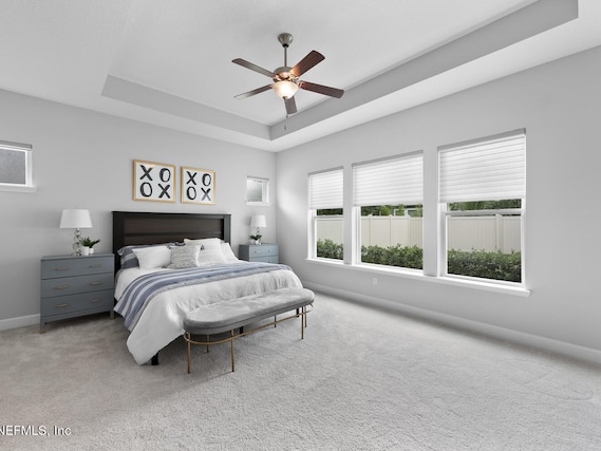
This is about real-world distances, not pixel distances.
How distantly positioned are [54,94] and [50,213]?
1.52 metres

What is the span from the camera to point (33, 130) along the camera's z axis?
3.51m

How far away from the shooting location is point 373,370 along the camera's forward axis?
8.22ft

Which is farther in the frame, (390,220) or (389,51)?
(390,220)

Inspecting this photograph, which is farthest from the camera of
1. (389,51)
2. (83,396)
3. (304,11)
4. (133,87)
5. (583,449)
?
(133,87)

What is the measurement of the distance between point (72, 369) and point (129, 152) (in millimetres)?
3097

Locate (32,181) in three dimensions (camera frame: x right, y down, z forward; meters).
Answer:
(-3.44, -0.57, 3.51)

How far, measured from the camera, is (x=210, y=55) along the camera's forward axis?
3166 millimetres

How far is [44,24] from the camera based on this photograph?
2.27 m

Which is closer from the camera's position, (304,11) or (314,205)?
(304,11)

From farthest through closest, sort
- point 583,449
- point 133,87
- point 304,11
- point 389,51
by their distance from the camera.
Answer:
1. point 133,87
2. point 389,51
3. point 304,11
4. point 583,449

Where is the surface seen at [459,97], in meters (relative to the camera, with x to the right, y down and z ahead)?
(1.93, -1.55, 3.54)

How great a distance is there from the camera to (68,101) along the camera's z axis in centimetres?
368

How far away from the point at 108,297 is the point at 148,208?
149 cm

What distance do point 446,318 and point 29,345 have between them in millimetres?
4745

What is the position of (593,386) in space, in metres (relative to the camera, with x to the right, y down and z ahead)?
(2.26, 1.25, 2.31)

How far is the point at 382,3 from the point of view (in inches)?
97.8

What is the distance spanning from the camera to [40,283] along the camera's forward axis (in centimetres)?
340

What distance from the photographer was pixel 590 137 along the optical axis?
2.73 metres

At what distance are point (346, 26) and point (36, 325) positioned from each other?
4.98 meters

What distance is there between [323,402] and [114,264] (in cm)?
336

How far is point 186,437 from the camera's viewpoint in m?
1.69

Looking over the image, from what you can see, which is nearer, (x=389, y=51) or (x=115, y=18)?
(x=115, y=18)
